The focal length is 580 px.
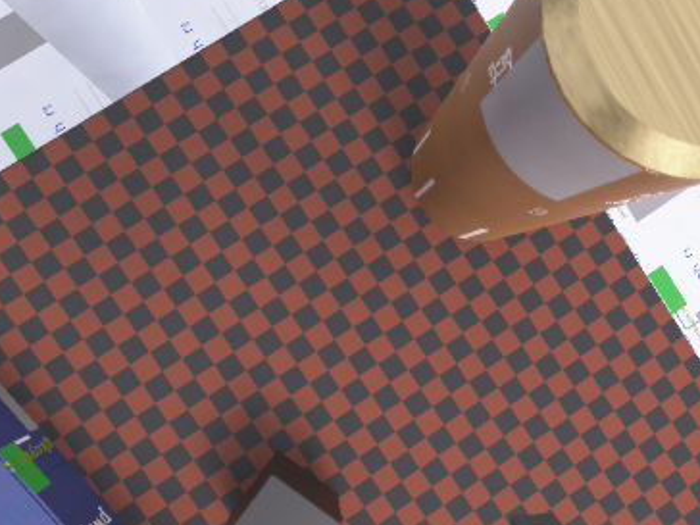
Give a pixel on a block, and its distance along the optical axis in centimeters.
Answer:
(281, 524), 18.5 centimeters

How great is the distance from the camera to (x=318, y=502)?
0.190 m

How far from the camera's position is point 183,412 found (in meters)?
0.213

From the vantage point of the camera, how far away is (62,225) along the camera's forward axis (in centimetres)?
21.3

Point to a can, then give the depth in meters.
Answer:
(639, 68), 0.089 meters

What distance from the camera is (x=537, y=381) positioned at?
221 millimetres

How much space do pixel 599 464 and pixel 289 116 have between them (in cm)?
18.1

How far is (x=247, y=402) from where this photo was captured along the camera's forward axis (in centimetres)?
21.4

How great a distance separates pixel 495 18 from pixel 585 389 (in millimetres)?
941

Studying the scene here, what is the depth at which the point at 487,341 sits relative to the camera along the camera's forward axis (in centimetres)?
22.1

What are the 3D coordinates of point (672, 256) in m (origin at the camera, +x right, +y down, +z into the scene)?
(0.577, -0.010, 1.017)

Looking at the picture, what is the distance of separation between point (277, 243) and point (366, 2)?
0.099 m

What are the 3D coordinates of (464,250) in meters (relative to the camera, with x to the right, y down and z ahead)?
(0.044, -0.004, 0.222)

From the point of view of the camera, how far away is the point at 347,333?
21.8 cm

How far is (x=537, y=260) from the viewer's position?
22.3cm
